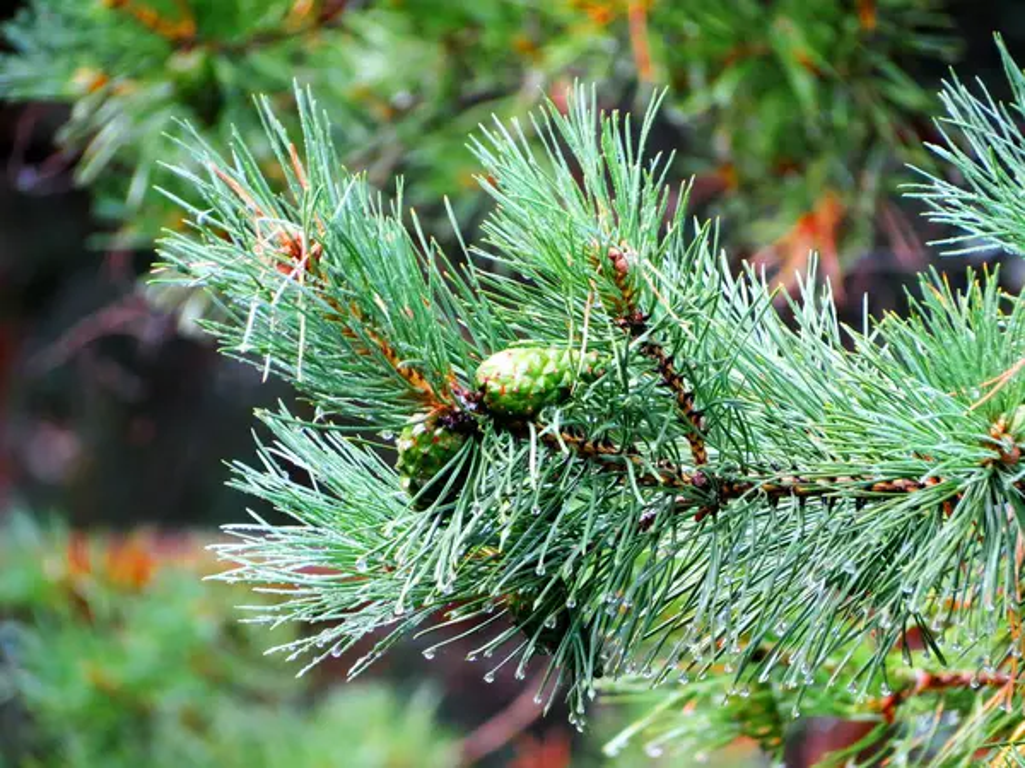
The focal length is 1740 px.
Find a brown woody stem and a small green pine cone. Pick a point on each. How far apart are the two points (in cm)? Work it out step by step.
Brown woody stem: at (655, 352), depth ~ 53.3 cm
Small green pine cone: at (532, 378), depth ~ 51.5 cm
Gap in the image plane ~ 3.9 cm
Depth gap = 53.3 - 51.5 = 1.8 cm
Total distance = sqrt(gap in the image plane**2 + depth gap**2) = sqrt(3.9**2 + 1.8**2) = 4.3 cm
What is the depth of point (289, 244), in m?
0.52
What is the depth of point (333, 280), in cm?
51.6
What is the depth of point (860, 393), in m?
0.53
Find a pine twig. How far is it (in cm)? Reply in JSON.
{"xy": [308, 265], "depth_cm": 52.2}
